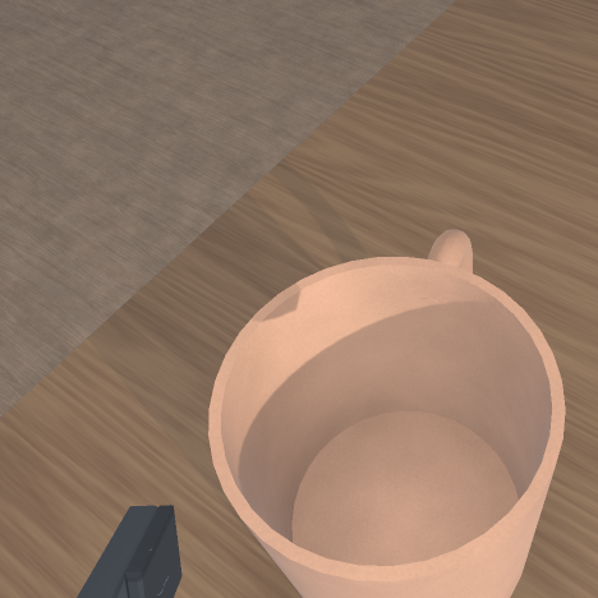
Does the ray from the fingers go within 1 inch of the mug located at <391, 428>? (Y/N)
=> N
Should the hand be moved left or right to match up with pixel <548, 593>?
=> right
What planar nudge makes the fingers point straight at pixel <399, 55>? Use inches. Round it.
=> 0 inches right, then 3 inches up
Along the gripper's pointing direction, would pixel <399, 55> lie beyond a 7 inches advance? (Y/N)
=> Y
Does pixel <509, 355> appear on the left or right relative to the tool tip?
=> right
